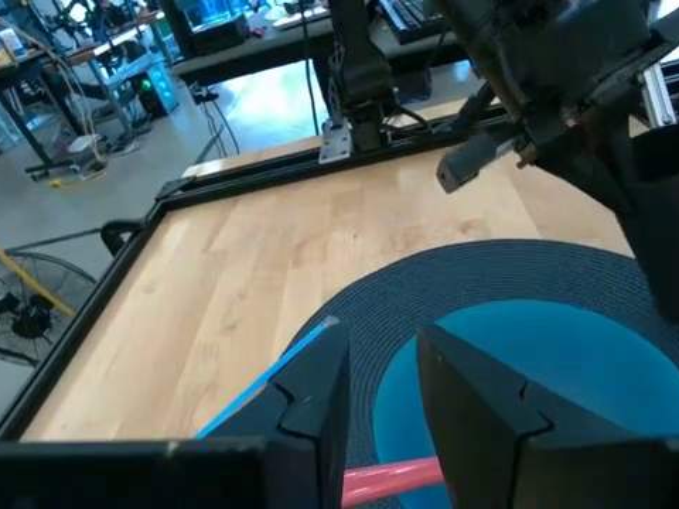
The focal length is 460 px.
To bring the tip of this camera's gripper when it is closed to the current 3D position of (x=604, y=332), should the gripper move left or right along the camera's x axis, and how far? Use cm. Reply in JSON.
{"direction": "right", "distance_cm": 15.4}

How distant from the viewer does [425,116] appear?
2.548ft

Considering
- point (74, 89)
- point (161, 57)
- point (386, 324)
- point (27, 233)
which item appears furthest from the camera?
point (161, 57)

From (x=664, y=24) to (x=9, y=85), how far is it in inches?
186.87

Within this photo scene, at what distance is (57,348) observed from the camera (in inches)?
20.47

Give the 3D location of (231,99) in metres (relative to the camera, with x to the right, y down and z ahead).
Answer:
(-0.943, -1.348, 3.993)

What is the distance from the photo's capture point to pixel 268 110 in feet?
11.361

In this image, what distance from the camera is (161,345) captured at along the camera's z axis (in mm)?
497

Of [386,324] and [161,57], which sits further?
[161,57]

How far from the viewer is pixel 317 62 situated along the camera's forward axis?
3.333 ft

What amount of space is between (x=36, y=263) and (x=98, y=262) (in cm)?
115.5

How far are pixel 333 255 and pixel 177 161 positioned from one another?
343.0cm

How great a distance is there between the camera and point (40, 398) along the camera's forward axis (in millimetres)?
475

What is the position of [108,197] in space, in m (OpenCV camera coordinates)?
(-1.758, -0.435, 3.458)

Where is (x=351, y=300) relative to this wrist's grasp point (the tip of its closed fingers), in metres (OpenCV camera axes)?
(0.003, 0.026, 0.354)

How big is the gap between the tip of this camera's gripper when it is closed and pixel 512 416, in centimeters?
4.8

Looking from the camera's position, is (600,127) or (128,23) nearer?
(600,127)

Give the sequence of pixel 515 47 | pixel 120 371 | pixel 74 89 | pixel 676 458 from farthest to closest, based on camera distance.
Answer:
pixel 74 89
pixel 120 371
pixel 515 47
pixel 676 458

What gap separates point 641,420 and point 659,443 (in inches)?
10.62

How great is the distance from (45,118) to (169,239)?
5034 millimetres

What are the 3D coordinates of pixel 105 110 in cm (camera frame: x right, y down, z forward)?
(-236.6, -145.0, 460.0)

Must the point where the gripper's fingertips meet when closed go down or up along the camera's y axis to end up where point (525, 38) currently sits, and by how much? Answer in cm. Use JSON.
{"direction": "up", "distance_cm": 14.5}

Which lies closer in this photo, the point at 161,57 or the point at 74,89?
the point at 74,89

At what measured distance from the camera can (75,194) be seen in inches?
146.68

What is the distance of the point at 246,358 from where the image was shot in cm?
44.7

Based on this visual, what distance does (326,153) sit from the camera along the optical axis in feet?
2.407

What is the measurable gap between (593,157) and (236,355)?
13.72 inches
